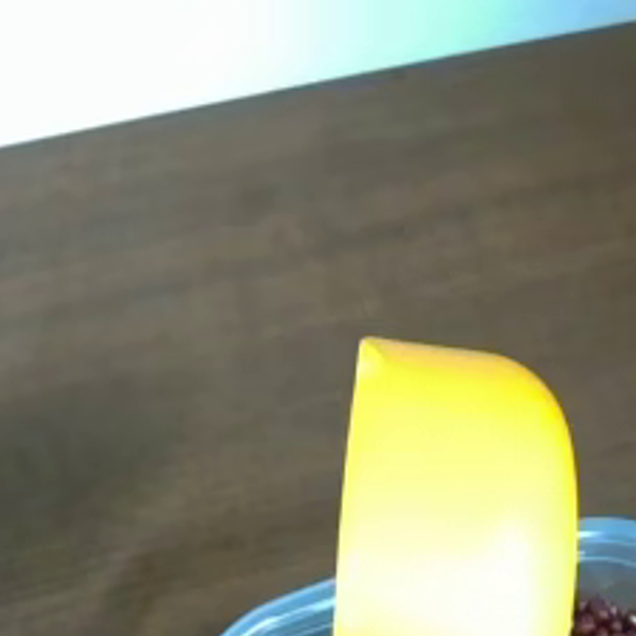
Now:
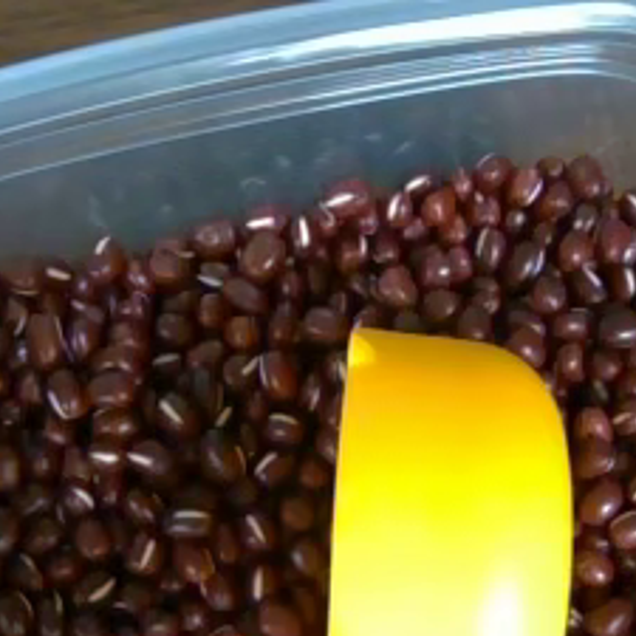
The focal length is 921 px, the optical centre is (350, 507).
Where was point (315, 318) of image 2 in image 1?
out of view
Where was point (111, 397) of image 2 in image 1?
out of view
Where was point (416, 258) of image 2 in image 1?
out of view
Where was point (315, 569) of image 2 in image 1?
out of view
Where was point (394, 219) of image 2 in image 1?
out of view
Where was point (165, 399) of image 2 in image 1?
out of view
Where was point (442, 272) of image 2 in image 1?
out of view
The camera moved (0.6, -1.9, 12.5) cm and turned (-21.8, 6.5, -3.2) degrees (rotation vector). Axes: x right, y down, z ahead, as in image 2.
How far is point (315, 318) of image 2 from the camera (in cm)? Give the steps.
Match in image 1: out of view, so can't triangulate
Estimated depth ~ 14.9 cm
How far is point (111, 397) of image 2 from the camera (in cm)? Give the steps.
Match in image 1: out of view, so can't triangulate
Estimated depth ~ 14.2 cm
